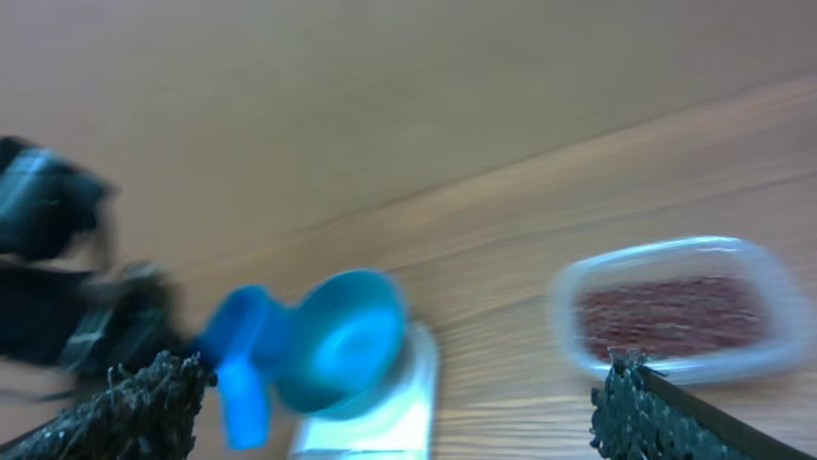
left or right of the gripper, the scale at (387, 435)?
=> I'm going with left.
left or right of the gripper, the bowl at (673, 263)?
=> I'm going with right.
How far ahead of the fingertips, along the approach axis, is the scale at (387, 435)?
=> Approximately 22.2cm.
How far should the fingers shift up or down, in the wrist frame, to be in line with the scale at (387, 435)?
=> Move 29.5cm down.
please estimate depth for the bowl at (673, 263)
=> The bowl at (673, 263) sits about 36.6cm away.
